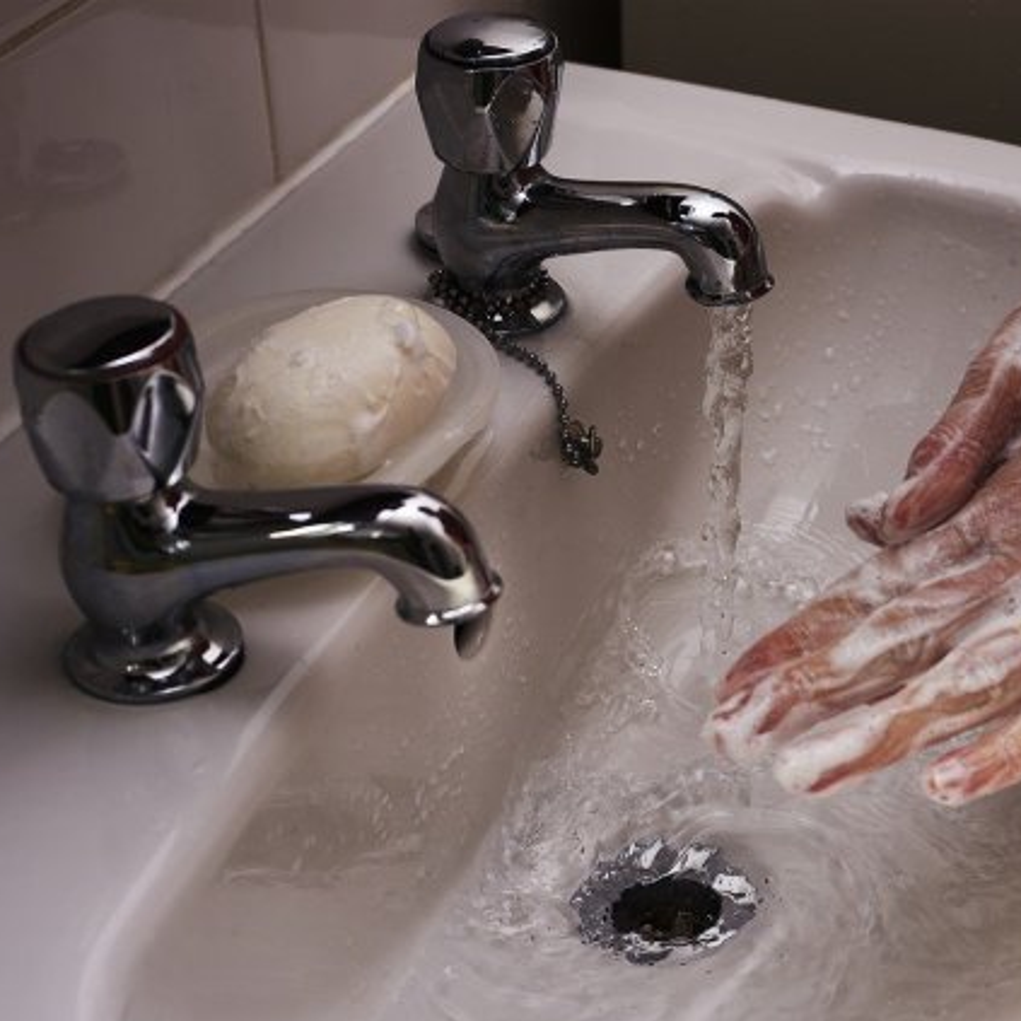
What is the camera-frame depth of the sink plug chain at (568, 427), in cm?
75.2
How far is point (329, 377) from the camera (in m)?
0.670
